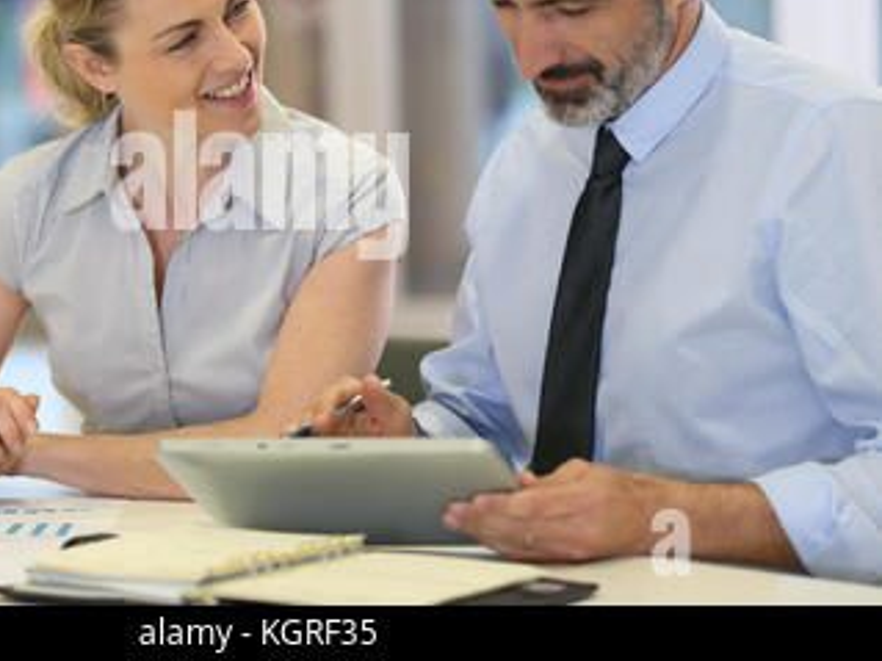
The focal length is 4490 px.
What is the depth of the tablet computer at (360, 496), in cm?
312.4
